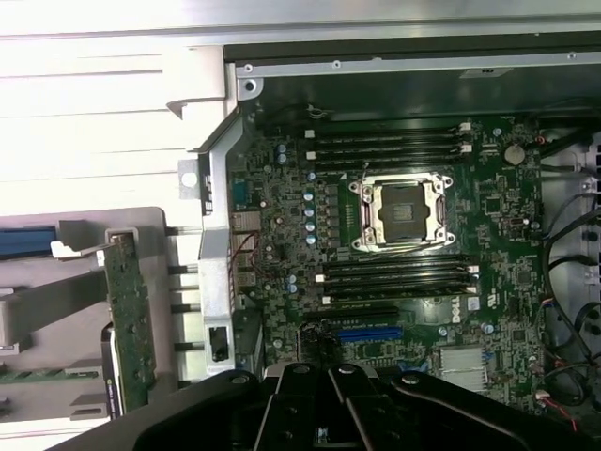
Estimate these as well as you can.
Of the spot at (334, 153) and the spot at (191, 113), the spot at (334, 153) is lower.
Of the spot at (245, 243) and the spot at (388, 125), the spot at (245, 243) is higher.
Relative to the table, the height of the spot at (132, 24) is 0 mm.
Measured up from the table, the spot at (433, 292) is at 20 mm.
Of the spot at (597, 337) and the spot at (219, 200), the spot at (597, 337) is lower.
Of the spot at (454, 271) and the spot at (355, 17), the spot at (355, 17) is lower.
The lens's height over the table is 376 mm.
